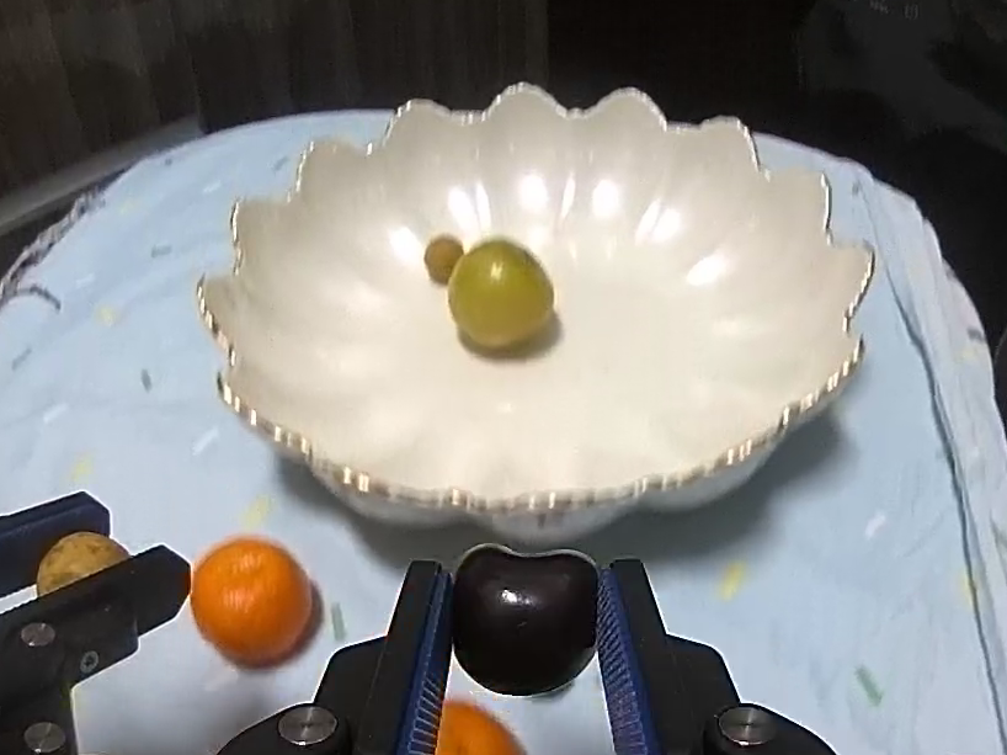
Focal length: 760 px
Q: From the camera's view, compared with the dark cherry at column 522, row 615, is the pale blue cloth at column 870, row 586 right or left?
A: right
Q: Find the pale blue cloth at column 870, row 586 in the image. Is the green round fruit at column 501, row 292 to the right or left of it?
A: left
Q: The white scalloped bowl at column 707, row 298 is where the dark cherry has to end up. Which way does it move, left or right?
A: right
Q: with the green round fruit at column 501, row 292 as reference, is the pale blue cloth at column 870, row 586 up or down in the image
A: down
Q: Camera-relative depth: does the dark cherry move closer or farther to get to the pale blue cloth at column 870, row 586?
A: farther
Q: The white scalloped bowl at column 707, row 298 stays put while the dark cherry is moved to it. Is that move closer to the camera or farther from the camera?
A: farther
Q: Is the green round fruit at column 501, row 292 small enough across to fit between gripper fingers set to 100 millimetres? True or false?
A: true
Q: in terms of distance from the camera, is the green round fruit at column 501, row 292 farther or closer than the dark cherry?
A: farther
